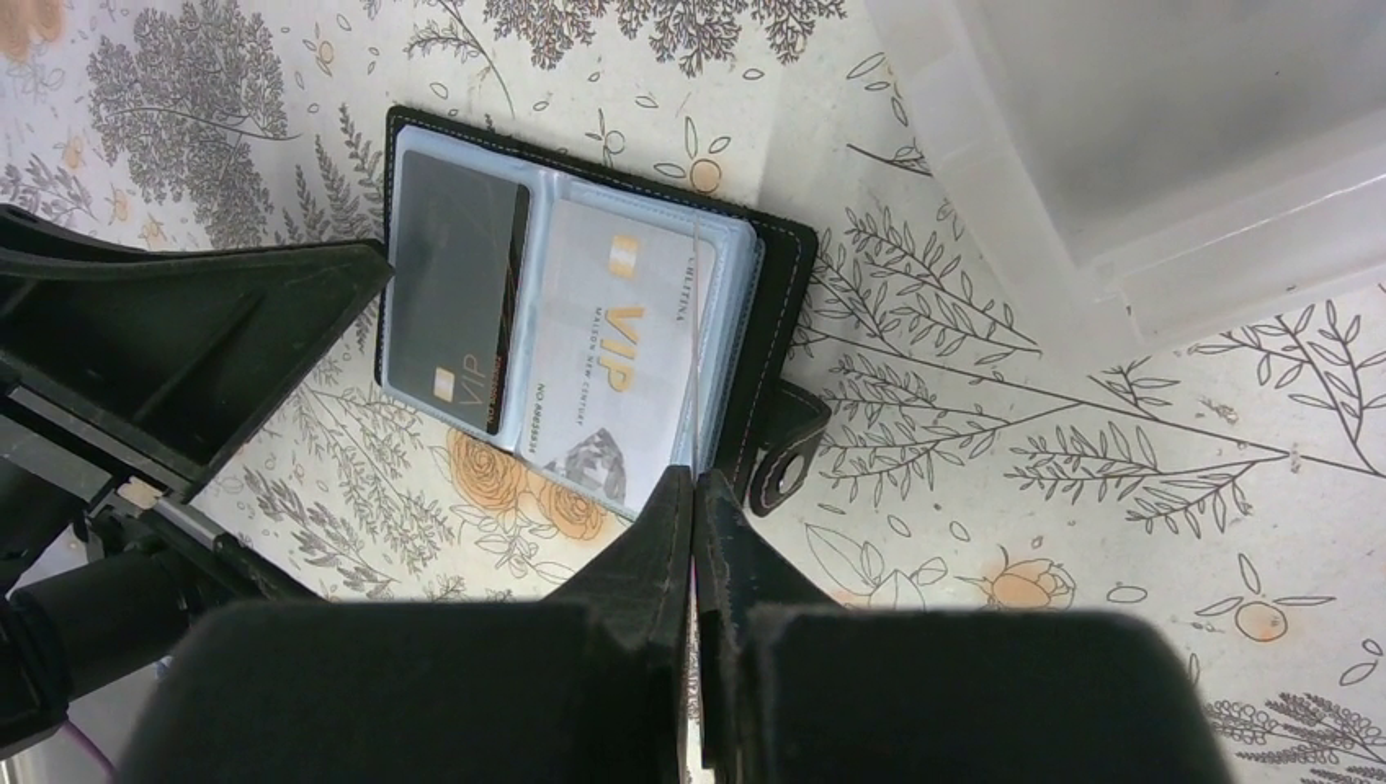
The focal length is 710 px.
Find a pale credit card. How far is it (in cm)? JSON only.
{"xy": [613, 334], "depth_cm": 20.7}
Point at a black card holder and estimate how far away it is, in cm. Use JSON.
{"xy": [777, 415], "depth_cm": 19.6}
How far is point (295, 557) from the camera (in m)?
0.34
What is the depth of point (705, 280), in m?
0.19
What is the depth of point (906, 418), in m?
0.18
